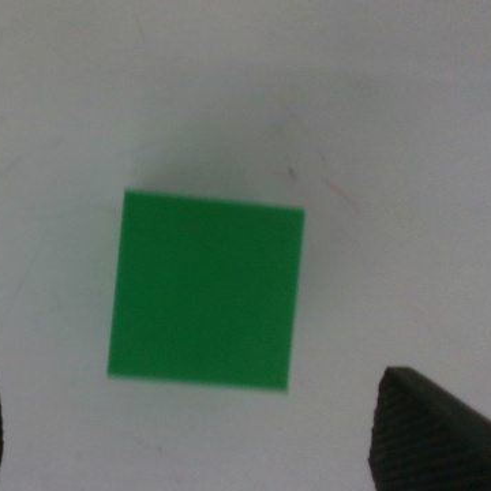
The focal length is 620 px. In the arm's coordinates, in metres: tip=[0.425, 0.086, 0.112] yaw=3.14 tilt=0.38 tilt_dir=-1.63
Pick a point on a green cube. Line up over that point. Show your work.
Green cube: pixel (206, 289)
Going straight down, the gripper lands at: (176, 364)
Gap right in the image ~ 0.008 m
Gap up in the image ~ 0.020 m
Image right, in the arm's axes = (cos(yaw), sin(yaw)) = (cos(3.14), sin(3.14)) = (-1.000, 0.002)
Image up, in the arm's axes = (-sin(yaw), cos(yaw)) = (-0.002, -1.000)
Move = gap right * image right + gap up * image up = 0.008 * (-1.000, 0.002) + 0.020 * (-0.002, -1.000) = (-0.008, -0.020) m
New position = tip + move = (0.425, 0.086) + (-0.008, -0.020) = (0.417, 0.066) m
Length of the move = sqrt((-0.008)**2 + (-0.020)**2) = 0.022 m
Lined up already (within 0.02 m)? 0.022 >= 0.02, so no
